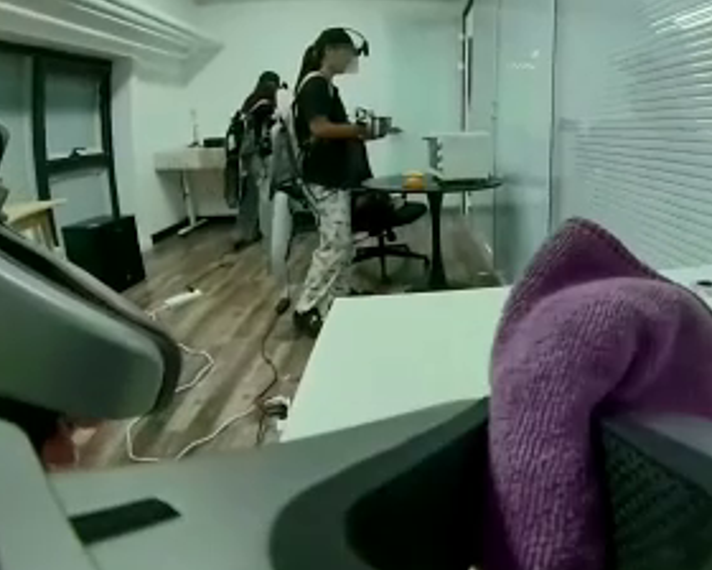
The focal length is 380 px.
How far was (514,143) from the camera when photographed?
1747 millimetres

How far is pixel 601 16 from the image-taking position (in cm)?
72.5

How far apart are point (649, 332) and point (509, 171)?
2056 mm

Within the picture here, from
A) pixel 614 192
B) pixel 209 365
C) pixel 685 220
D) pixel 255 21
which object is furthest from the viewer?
pixel 255 21

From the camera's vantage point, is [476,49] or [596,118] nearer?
[596,118]

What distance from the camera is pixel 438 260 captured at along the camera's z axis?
238.5cm

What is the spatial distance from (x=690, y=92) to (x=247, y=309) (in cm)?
252.7

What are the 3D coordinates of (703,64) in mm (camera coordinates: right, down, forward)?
(559, -373, 394)

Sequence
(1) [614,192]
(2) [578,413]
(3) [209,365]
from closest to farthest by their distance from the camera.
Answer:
(2) [578,413] < (1) [614,192] < (3) [209,365]

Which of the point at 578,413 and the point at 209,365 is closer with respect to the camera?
the point at 578,413

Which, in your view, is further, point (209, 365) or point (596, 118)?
point (209, 365)

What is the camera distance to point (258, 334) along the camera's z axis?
2283 mm

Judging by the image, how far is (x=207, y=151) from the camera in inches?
166.84

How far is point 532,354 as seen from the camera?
0.295ft

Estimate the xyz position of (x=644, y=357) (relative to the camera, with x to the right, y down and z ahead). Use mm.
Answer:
(72, 23, 82)

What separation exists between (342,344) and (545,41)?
4.593 feet

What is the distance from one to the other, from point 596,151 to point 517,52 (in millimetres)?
1055

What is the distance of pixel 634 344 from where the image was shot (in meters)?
0.081

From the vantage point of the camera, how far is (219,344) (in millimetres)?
2203

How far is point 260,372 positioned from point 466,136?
1550 mm

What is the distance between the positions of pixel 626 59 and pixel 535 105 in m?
0.766

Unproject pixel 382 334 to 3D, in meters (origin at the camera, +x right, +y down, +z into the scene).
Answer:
(0.027, 0.053, 0.431)

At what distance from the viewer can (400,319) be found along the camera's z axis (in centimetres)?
45.9
